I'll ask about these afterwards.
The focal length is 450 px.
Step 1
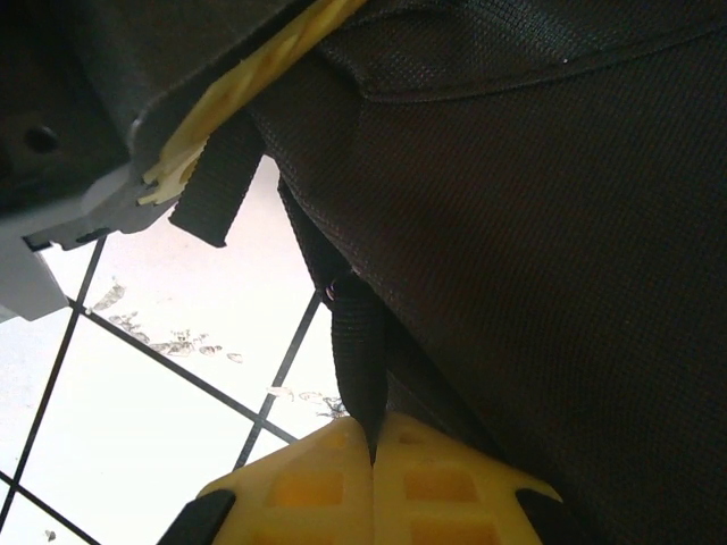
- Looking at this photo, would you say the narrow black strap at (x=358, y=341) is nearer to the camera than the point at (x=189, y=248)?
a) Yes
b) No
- a
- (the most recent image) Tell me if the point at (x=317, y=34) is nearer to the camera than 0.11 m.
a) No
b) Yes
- b
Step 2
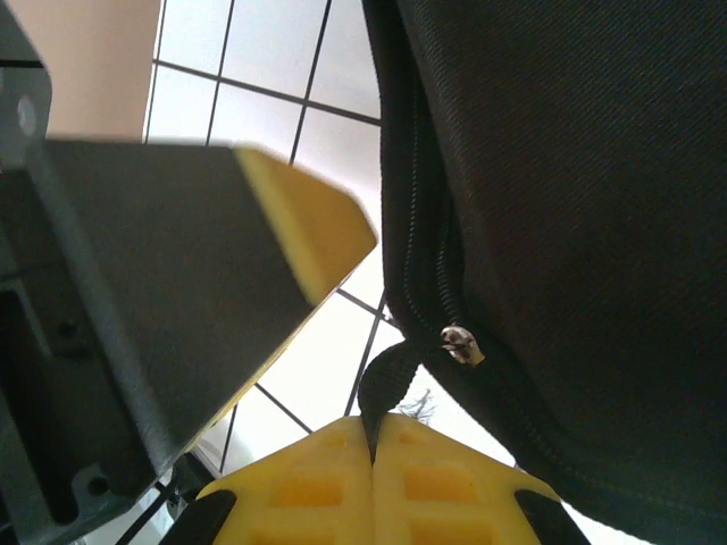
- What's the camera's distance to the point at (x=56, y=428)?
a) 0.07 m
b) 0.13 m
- a
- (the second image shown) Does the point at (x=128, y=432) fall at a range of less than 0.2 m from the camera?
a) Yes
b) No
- a
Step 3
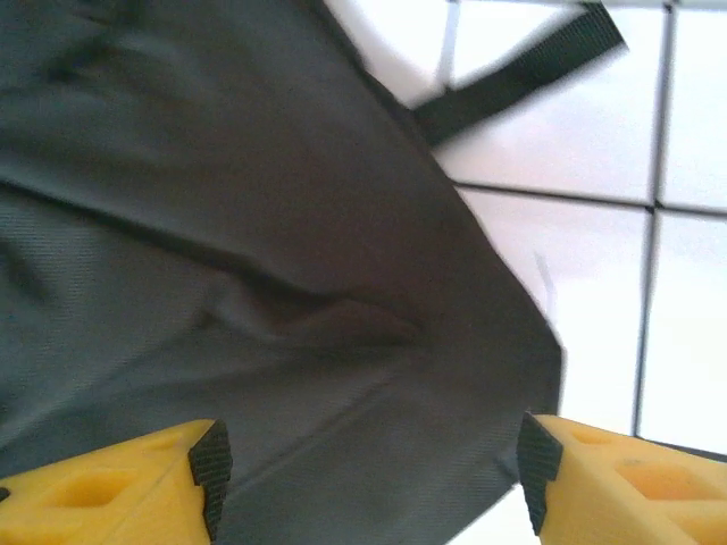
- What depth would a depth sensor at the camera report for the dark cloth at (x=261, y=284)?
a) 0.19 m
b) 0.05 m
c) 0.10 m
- a
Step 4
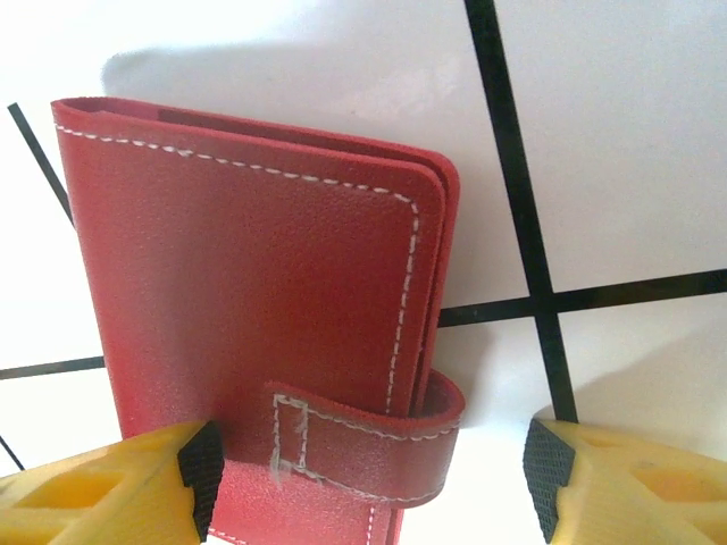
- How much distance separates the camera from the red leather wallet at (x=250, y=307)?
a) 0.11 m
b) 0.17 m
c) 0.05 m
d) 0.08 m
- d
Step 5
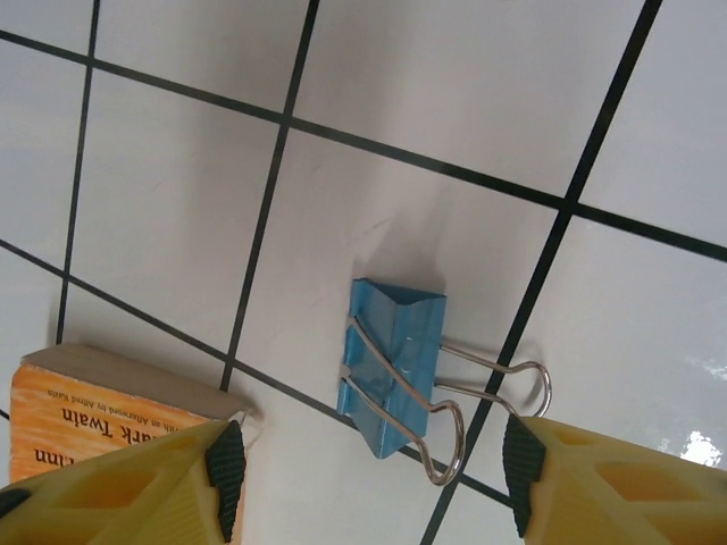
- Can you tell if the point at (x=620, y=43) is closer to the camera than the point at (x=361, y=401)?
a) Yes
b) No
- a
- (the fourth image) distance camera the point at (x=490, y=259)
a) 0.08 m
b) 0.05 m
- a
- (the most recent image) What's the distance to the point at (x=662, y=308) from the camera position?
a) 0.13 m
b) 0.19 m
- a
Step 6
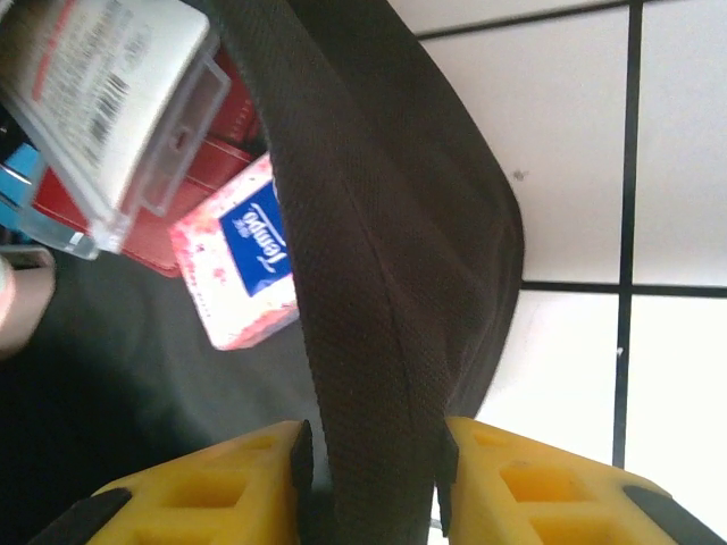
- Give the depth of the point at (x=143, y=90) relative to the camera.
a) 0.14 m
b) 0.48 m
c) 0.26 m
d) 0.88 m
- a
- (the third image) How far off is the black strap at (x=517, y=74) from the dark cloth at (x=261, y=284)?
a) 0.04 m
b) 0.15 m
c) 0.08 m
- b
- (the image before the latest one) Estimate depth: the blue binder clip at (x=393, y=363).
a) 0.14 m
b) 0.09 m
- a
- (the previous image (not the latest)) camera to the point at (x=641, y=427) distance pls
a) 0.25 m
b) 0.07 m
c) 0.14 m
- c
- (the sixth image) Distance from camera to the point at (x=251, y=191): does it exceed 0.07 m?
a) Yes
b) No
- a
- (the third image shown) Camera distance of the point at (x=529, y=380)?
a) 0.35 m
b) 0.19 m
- b
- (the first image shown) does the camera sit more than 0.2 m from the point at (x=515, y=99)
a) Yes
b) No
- b
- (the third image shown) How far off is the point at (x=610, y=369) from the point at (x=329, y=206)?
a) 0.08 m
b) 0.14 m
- b
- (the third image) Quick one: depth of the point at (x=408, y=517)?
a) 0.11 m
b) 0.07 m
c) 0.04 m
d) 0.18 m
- d
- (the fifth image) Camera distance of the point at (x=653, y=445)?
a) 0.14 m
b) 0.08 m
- a
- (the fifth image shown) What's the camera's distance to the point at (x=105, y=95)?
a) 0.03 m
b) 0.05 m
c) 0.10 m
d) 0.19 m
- d
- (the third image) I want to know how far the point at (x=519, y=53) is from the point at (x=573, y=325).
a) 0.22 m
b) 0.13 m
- b
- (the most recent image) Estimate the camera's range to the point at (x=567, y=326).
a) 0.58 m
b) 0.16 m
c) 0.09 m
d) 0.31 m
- b
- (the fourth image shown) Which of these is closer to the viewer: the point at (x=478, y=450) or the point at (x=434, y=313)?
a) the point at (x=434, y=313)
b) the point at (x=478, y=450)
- a
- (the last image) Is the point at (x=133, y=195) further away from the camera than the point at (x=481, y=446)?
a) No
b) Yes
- b
